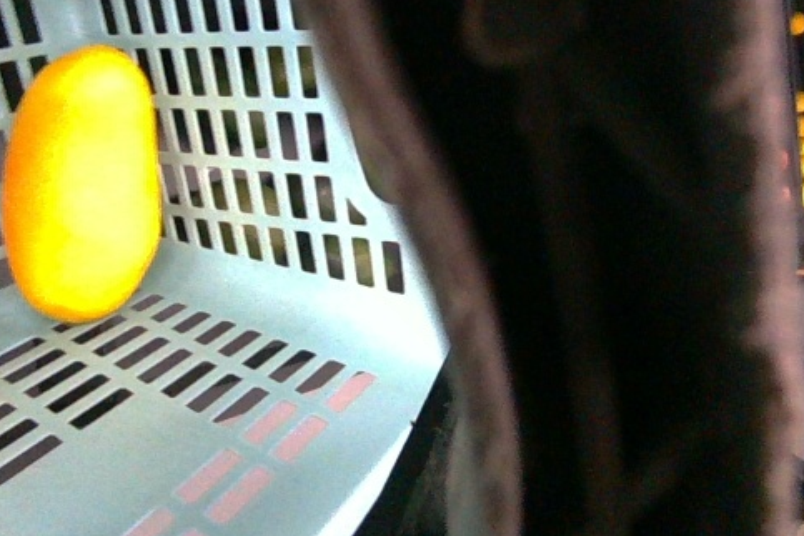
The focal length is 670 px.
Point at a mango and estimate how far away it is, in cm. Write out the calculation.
Pixel: (80, 183)
Endpoints: (72, 51), (89, 321)
Size in the image = sqrt((89 - 72)^2 + (321 - 51)^2) = 271 px
Real size: about 11.6 cm
Distance = focal length * real size / size in the image = 670 * 11.6 / 271 = 28.7 cm
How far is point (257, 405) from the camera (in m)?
0.261
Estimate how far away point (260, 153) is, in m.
0.297
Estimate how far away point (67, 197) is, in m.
0.267
